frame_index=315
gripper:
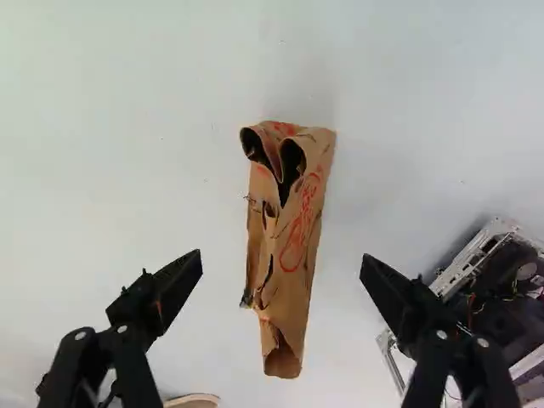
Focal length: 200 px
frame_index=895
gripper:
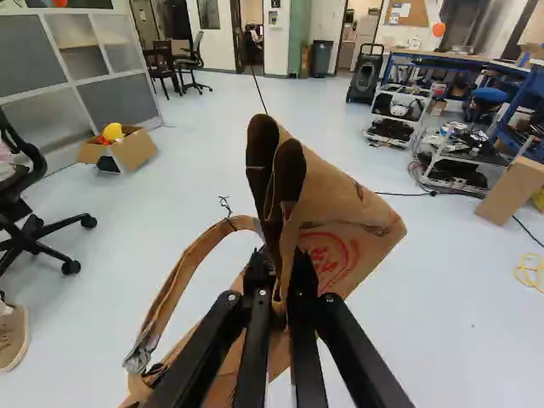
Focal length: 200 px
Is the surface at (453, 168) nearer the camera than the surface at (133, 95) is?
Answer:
yes
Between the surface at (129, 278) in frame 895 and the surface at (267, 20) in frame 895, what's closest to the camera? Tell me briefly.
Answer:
The surface at (129, 278) in frame 895 is closer.
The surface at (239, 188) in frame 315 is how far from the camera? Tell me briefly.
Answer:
It's 557 mm away.
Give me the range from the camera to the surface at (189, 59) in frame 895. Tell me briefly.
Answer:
It's about 4252 mm away.
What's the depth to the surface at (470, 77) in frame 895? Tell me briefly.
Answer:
3644 mm, roughly.
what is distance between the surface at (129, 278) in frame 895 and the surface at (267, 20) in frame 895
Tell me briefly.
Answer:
6965 mm
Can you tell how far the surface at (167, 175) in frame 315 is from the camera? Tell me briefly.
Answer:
Roughly 545 mm from the viewpoint.
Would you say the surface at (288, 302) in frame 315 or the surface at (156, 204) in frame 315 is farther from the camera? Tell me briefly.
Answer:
The surface at (156, 204) in frame 315, I'd say.
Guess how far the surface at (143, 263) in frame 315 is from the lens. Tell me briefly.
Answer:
Its depth is about 674 mm.
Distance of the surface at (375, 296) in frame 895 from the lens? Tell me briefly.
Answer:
I'd estimate 1062 mm.
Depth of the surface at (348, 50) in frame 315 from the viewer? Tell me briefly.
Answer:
Its depth is about 419 mm.
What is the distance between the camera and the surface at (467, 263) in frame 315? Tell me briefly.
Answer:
It's roughly 546 mm from the lens.
